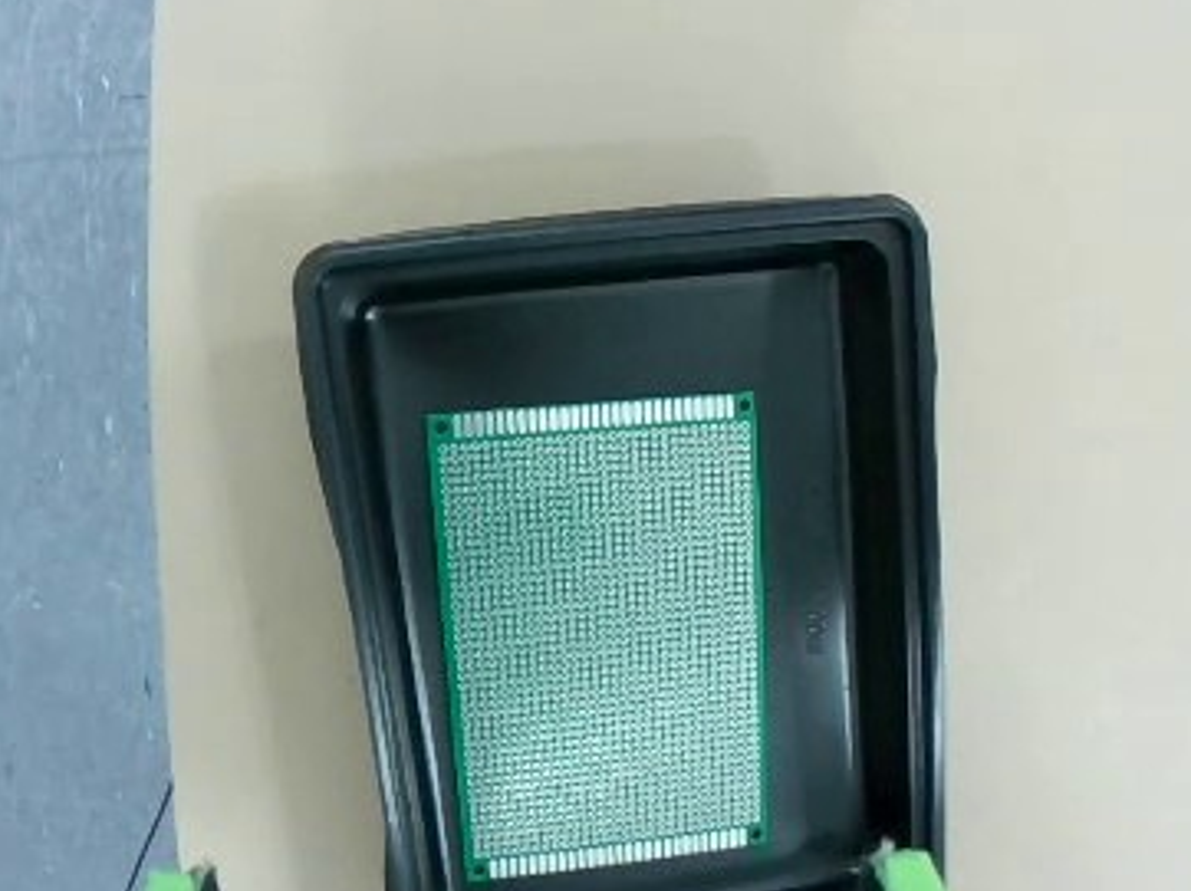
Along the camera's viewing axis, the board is 29 cm out.
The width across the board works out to 8 cm.
